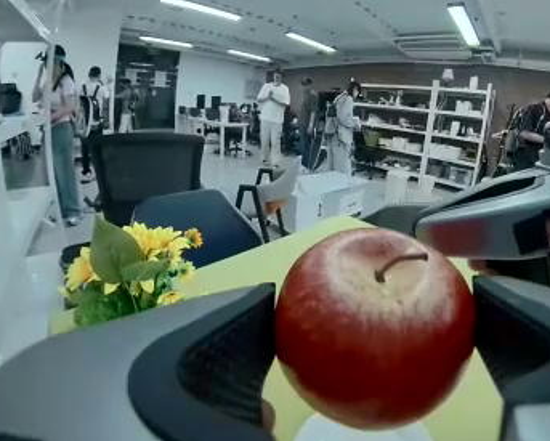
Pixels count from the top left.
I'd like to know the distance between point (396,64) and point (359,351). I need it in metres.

5.31 m.

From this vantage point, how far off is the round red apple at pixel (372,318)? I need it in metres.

0.08 m.

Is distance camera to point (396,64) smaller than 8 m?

Yes.

